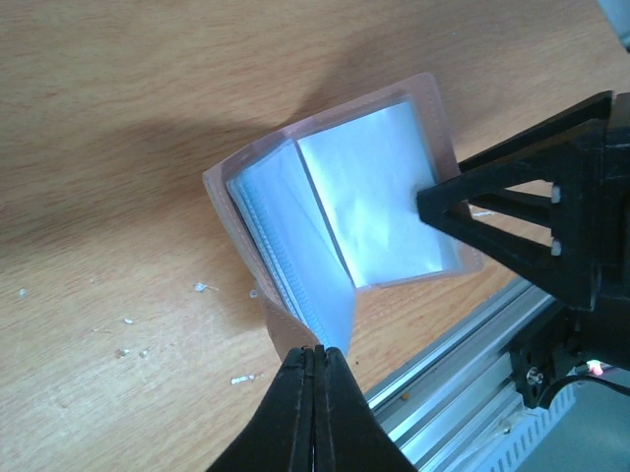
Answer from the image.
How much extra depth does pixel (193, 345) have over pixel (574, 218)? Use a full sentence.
How much farther pixel (193, 345) is than pixel (574, 218) from the camera: 0.052 m.
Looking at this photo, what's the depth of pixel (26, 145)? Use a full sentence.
Pixel (26, 145) appears at a camera distance of 0.143 m.
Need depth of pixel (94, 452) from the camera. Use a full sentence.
Pixel (94, 452) is at a depth of 0.166 m.
